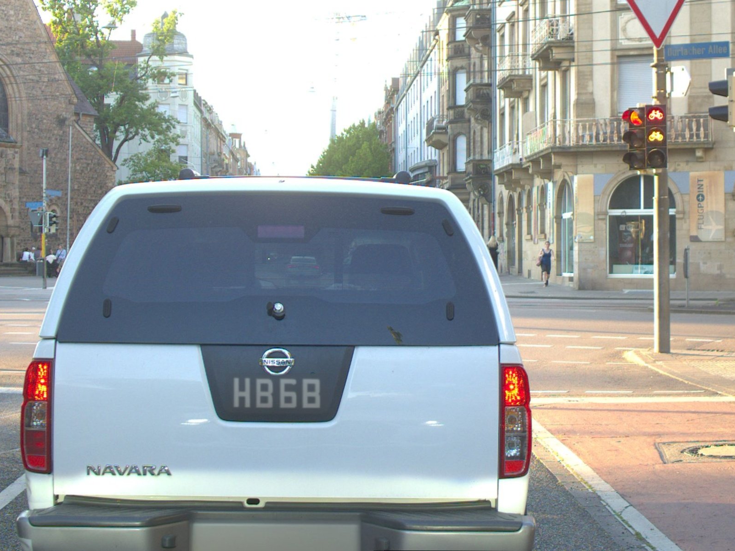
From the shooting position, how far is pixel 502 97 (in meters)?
75.3

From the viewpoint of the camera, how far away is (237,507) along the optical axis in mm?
5285

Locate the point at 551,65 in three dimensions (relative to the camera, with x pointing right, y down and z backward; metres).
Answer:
(7.20, -8.12, -61.37)

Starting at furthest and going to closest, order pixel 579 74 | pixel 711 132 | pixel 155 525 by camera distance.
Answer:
pixel 579 74, pixel 711 132, pixel 155 525

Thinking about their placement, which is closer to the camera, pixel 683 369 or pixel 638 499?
pixel 638 499

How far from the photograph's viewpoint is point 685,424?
502 inches

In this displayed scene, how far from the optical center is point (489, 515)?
5259mm

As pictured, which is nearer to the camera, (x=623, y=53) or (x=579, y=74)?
(x=623, y=53)

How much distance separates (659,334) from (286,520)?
1942 cm

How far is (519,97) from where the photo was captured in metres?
66.1

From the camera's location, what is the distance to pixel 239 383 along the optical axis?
5.22 meters

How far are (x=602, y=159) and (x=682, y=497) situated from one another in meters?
42.9

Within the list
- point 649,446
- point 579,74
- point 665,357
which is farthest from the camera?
point 579,74

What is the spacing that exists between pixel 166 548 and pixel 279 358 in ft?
2.57

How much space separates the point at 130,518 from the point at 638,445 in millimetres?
6887

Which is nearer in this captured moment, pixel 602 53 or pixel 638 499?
pixel 638 499

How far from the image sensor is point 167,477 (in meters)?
5.23

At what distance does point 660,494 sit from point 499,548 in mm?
4598

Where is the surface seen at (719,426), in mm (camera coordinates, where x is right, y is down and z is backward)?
(2772, 1187, -12430)

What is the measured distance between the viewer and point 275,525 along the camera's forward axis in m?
5.27

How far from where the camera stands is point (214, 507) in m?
5.30

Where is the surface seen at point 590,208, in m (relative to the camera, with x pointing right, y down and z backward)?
(7.35, -2.19, -51.92)

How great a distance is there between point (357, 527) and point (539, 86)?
58.4 metres
